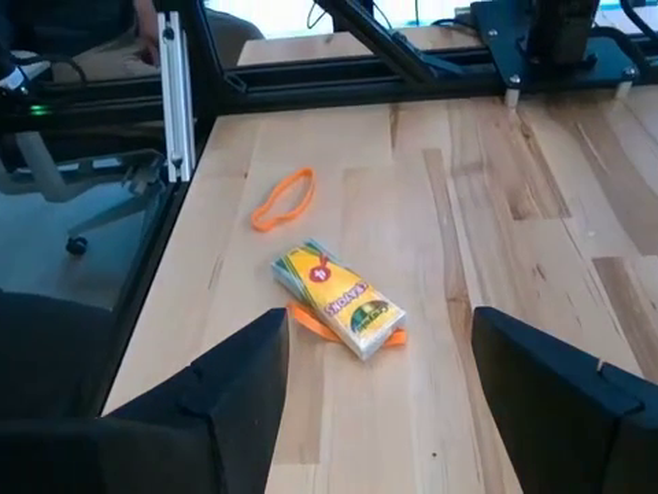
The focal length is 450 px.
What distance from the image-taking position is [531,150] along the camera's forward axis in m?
0.384

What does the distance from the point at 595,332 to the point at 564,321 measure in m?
0.018

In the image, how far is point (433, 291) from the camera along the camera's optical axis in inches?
11.75

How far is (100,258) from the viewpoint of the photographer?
1530mm

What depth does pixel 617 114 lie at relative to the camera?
40.3 cm

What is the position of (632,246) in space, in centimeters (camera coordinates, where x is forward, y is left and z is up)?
(30.1, -21.5, 0.1)

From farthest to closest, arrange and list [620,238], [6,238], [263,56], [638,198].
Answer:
[6,238] → [263,56] → [638,198] → [620,238]

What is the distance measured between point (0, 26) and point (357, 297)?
19.99 inches

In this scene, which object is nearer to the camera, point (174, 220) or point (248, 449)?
point (248, 449)

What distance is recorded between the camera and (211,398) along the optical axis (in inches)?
2.48

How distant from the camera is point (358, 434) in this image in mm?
242

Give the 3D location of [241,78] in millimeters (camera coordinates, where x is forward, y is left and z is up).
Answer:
(489, 95, 185)

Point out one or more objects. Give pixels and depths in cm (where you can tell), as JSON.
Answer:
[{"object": "yellow packet", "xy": [339, 298], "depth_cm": 28.4}, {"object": "orange band", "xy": [281, 199]}]

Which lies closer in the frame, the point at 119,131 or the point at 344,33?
the point at 119,131

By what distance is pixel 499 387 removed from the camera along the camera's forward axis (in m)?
0.089

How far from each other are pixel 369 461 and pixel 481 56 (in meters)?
0.424

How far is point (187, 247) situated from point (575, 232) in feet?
0.970

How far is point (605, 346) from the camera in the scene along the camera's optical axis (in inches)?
10.06
